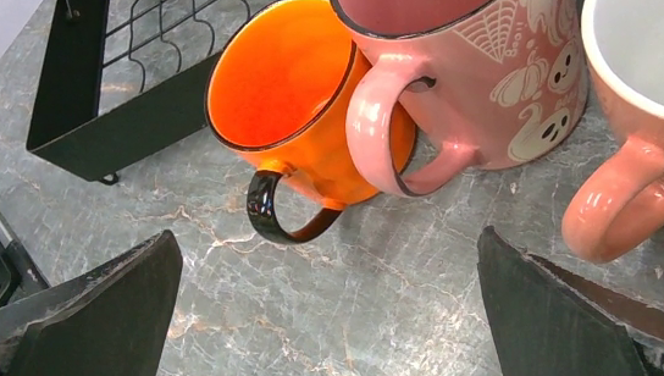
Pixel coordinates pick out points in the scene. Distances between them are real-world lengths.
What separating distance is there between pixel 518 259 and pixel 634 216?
0.347ft

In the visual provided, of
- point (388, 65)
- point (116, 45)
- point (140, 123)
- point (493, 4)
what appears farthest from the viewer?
point (116, 45)

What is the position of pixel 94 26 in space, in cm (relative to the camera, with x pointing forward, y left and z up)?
(47.1, 21.3, 14.5)

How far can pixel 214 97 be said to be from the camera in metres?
0.27

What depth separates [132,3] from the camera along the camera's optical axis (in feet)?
1.73

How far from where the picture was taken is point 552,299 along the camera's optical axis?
9.9 cm

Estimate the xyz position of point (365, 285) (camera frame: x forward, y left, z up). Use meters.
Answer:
(0.281, -0.018, -0.052)

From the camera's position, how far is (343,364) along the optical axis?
0.27 meters

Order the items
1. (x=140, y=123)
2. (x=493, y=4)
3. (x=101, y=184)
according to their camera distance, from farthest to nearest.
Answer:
(x=101, y=184) → (x=140, y=123) → (x=493, y=4)

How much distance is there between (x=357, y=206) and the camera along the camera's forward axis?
0.996 ft

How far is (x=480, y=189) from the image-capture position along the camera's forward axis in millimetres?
271

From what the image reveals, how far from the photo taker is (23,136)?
0.53 m

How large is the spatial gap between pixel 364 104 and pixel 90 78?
0.34 metres

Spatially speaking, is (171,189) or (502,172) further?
(171,189)

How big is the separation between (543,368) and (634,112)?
87mm

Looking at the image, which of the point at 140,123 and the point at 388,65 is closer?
the point at 388,65

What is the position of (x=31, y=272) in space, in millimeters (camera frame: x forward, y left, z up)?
(430, 246, -69)

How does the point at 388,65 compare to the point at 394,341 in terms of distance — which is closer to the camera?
the point at 388,65

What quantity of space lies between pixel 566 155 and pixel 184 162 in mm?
262

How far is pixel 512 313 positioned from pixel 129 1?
1.728ft

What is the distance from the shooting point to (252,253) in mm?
328

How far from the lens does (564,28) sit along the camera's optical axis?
0.20m

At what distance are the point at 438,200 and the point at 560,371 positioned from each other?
0.19m
